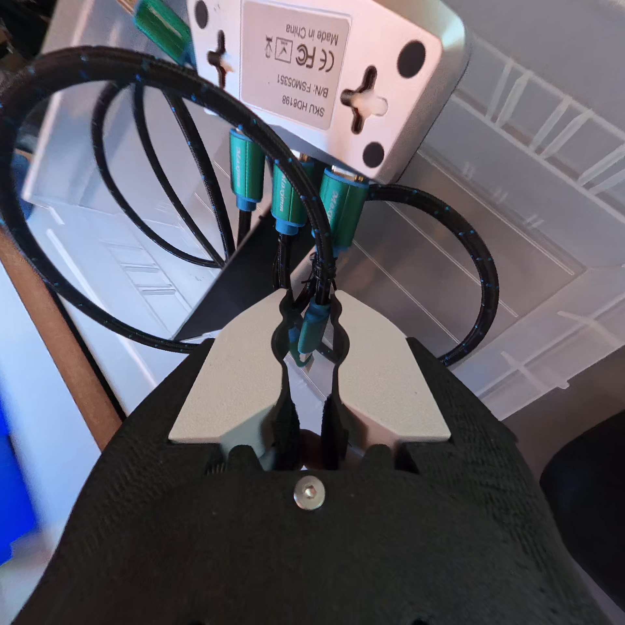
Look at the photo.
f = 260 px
Operator: The point at (99, 320) — depth?
Robot: 4.8 inches
Operator: Could you tell me how far apart the point at (466, 321) and the point at (463, 292) really are?
Robot: 0.7 inches
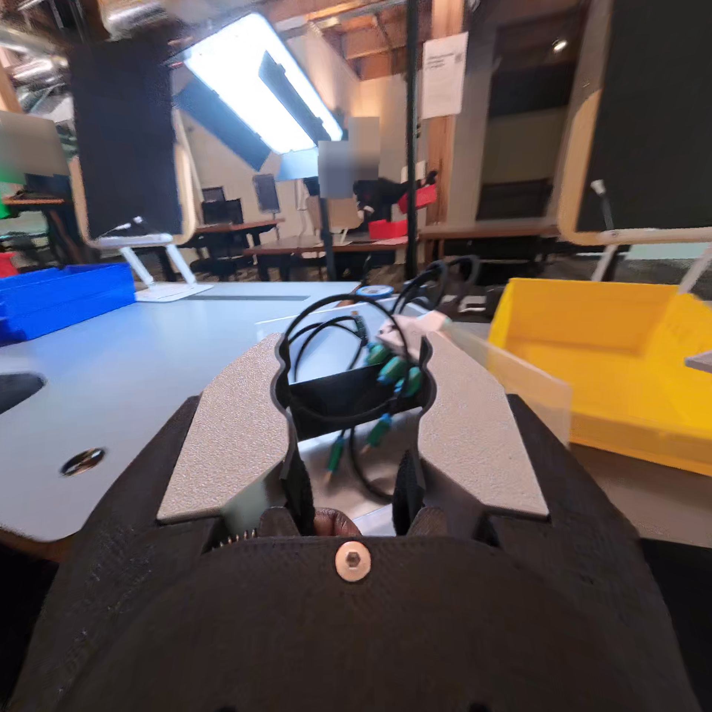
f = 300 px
Operator: The point at (86, 233) — depth?
Robot: 31.4 inches
Operator: Could you tell me how far apart the point at (86, 233) and the point at (33, 481) really are?
Robot: 32.0 inches
